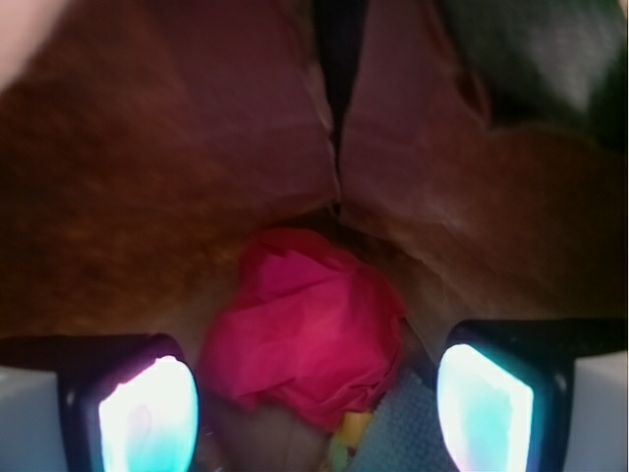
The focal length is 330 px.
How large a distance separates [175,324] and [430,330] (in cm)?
9.8

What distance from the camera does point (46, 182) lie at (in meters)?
0.079

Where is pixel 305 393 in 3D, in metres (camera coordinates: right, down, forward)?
(0.002, 0.041, 0.086)

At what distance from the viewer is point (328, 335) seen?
84 millimetres

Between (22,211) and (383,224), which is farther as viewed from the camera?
(383,224)

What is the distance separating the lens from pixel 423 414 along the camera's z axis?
3.69 inches

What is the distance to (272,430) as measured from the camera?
110mm

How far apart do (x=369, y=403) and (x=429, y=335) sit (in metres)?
0.036

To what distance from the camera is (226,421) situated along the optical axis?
0.108 m

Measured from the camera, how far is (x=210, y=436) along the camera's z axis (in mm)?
101

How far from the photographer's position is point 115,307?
12.1cm

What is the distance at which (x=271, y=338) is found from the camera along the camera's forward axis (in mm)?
85

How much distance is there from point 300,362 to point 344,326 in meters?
0.015

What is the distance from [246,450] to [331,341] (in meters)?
0.057

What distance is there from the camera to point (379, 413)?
0.097m

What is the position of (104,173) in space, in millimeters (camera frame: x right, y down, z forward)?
(-53, -18, 86)

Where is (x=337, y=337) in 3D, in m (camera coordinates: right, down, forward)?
(0.010, 0.025, 0.085)

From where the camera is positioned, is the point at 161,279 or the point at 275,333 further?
the point at 161,279

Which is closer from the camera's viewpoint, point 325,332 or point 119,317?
point 325,332

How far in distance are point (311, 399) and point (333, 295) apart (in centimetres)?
2.9
